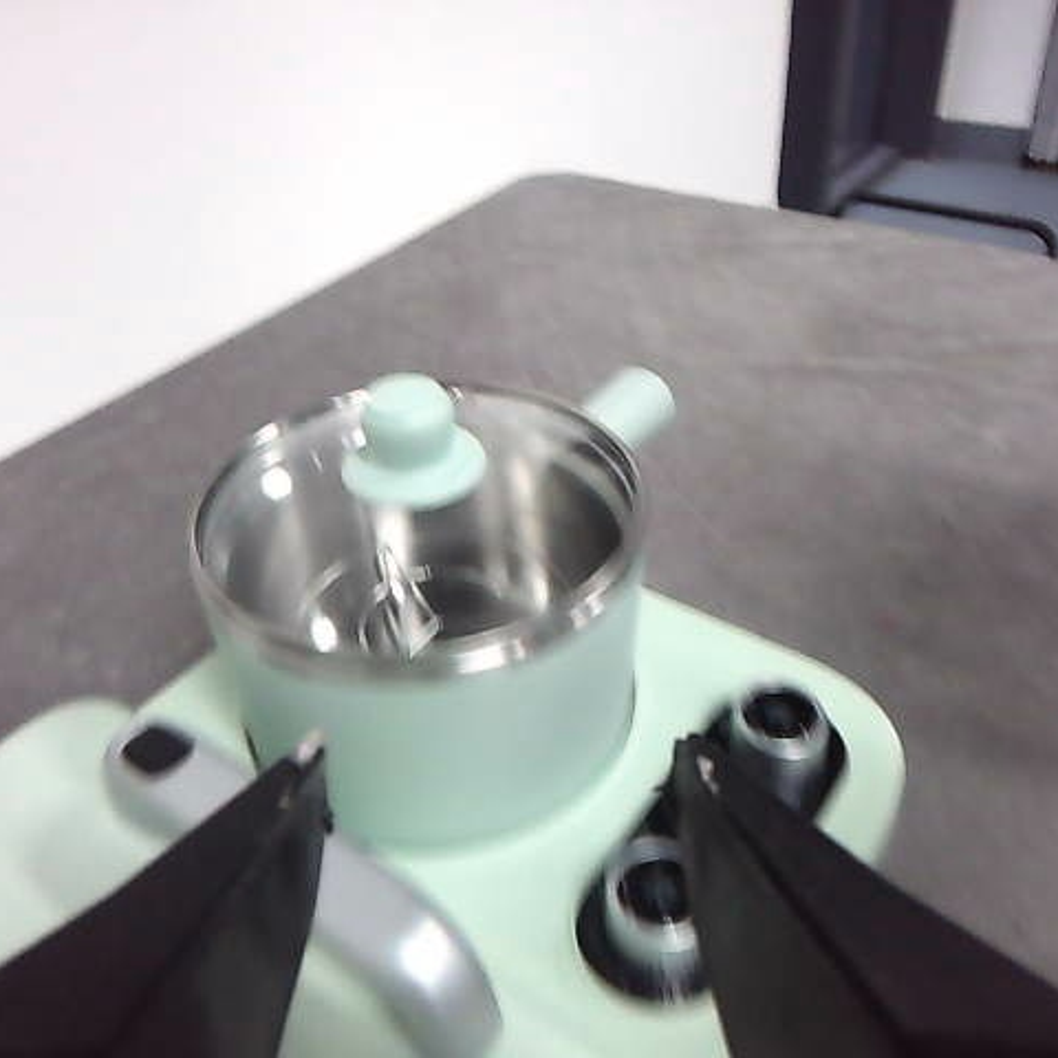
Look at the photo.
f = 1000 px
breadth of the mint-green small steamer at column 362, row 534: 14.2 cm
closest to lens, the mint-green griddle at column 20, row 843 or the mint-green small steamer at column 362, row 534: the mint-green griddle
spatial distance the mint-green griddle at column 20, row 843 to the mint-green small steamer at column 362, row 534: 16.7 cm
